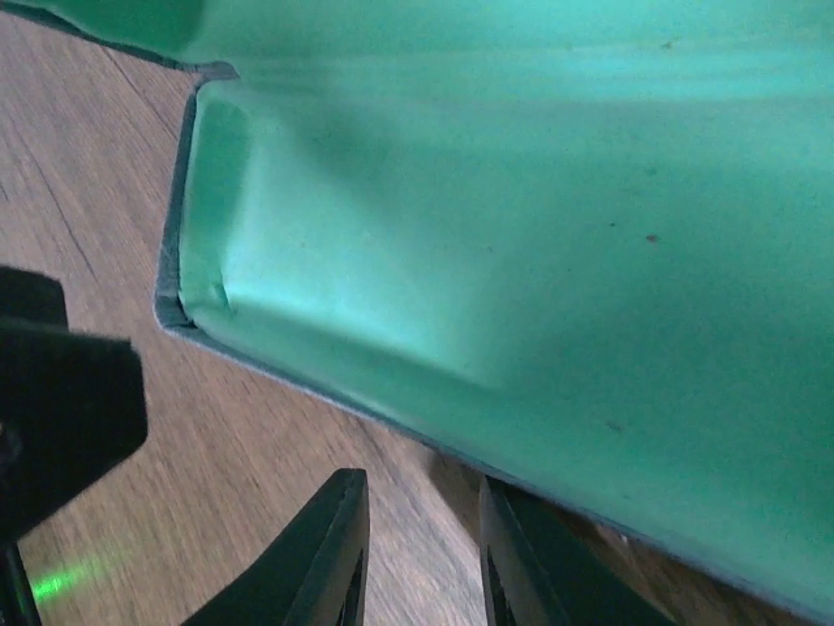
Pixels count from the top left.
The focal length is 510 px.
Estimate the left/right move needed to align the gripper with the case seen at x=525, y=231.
0.019m right
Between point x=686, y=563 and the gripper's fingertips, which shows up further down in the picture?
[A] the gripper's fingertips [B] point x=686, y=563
[B] point x=686, y=563
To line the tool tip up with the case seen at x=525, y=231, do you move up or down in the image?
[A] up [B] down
[A] up
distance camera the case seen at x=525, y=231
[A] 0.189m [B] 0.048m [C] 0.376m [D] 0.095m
[D] 0.095m
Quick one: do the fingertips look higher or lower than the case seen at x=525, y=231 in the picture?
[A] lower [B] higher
[A] lower
